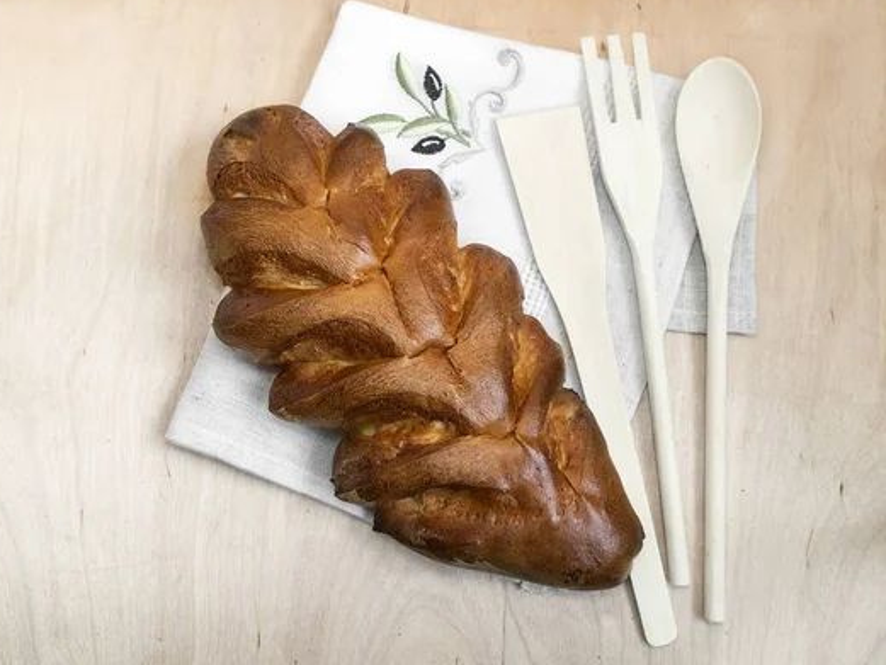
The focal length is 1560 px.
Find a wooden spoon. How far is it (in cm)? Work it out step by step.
Position in the image: (718, 216)
Edges: (713, 619), (718, 58)
Size in pixels = √((718 - 713)² + (619 - 58)²) = 561 px
Real size ≈ 30.8 cm
Distance = focal length · real size / size in pixels = 1560 · 30.8 / 561 = 85.6 cm
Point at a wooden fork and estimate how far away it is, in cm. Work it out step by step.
Position in the image: (638, 223)
Edges: (613, 39), (684, 585)
Size in pixels = √((684 - 613)² + (585 - 39)²) = 551 px
Real size ≈ 29.8 cm
Distance = focal length · real size / size in pixels = 1560 · 29.8 / 551 = 84.4 cm
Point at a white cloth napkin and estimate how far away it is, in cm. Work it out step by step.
Position in the image: (468, 155)
Edges: (167, 431), (672, 79)
Size in pixels = √((672 - 167)² + (431 - 79)²) = 616 px
Real size ≈ 34.0 cm
Distance = focal length · real size / size in pixels = 1560 · 34.0 / 616 = 86.1 cm
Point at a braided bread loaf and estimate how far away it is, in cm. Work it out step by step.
Position in the image: (410, 354)
Edges: (227, 126), (597, 585)
Size in pixels = √((597 - 227)² + (585 - 126)²) = 590 px
Real size ≈ 29.2 cm
Distance = focal length · real size / size in pixels = 1560 · 29.2 / 590 = 77.2 cm
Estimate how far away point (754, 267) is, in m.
0.865
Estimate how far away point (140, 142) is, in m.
0.888
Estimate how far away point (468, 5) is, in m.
0.902
